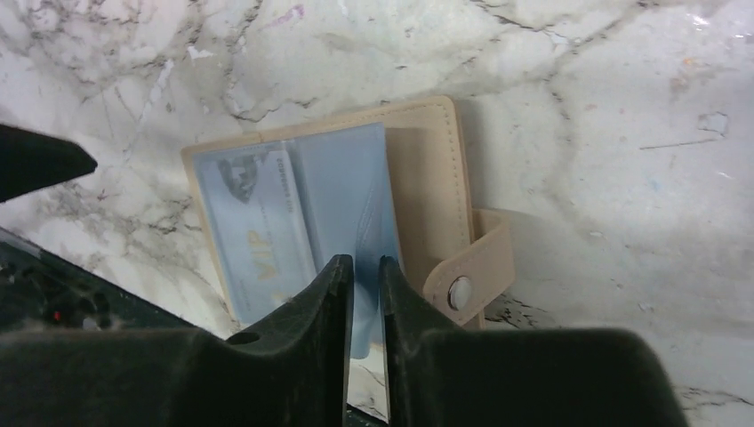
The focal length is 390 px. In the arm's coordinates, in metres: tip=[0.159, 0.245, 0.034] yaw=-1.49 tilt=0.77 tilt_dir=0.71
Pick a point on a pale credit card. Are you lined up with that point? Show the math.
Pale credit card: at (247, 182)
Where the gripper would land, going straight down: (372, 260)
Error right in the image ~ -0.073 m
Error up in the image ~ 0.024 m
Image right, in the arm's axes = (cos(yaw), sin(yaw)) = (cos(-1.49), sin(-1.49)) = (0.081, -0.997)
Image up, in the arm's axes = (-sin(yaw), cos(yaw)) = (0.997, 0.081)
Move = error right * image right + error up * image up = -0.073 * (0.081, -0.997) + 0.024 * (0.997, 0.081) = (0.018, 0.075) m
Target = tip + move = (0.159, 0.245) + (0.018, 0.075) = (0.177, 0.320) m
Length of the move = sqrt(0.018**2 + 0.075**2) = 0.077 m
Lined up (within 0.02 m)? 0.077 >= 0.02, so no
